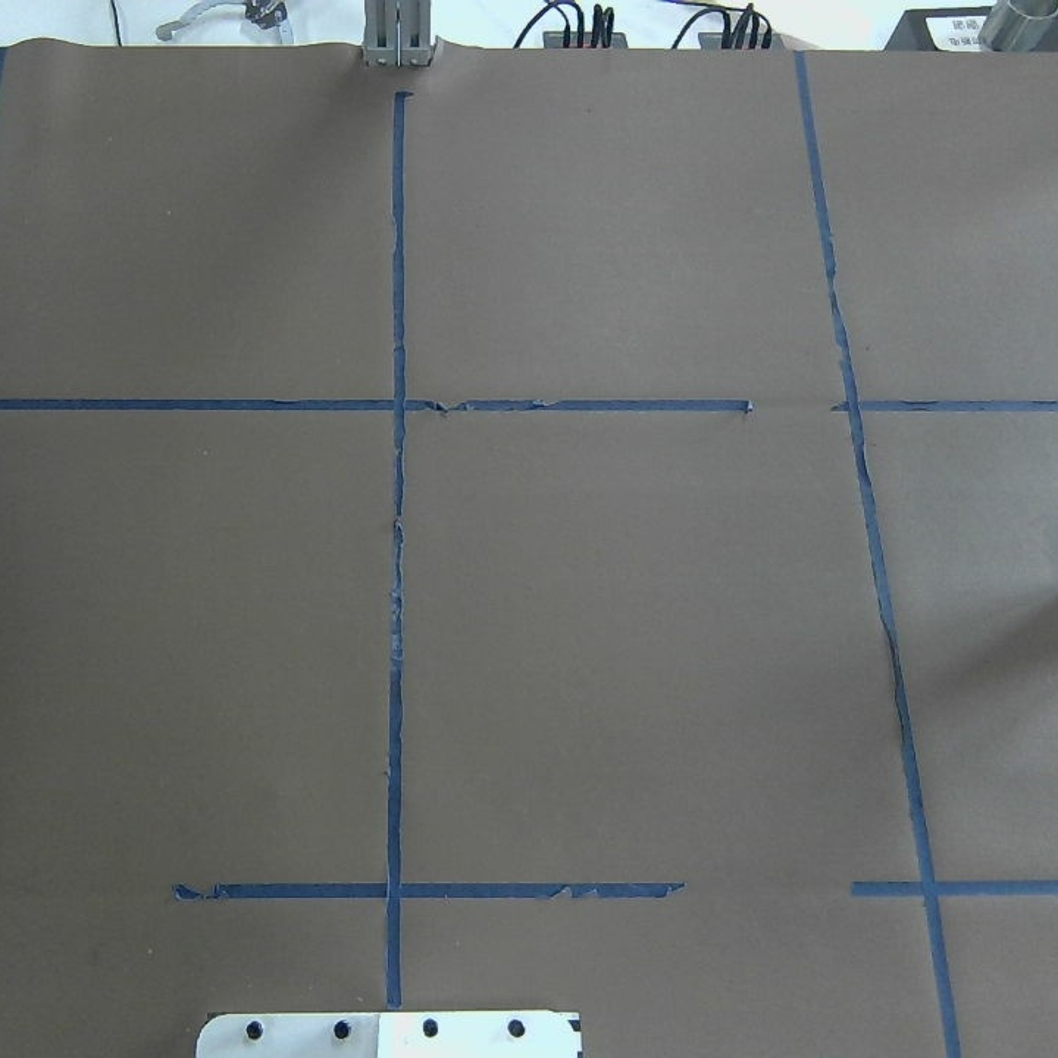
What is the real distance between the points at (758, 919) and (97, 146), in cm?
89.7
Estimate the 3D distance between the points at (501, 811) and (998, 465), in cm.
52.5
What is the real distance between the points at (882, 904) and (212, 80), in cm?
94.8
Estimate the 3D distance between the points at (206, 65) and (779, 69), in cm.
57.6
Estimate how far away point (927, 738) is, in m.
0.797
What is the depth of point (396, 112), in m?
1.015
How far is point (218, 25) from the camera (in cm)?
119.8
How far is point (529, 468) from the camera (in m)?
0.883
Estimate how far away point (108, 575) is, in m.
0.842
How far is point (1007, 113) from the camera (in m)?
1.022
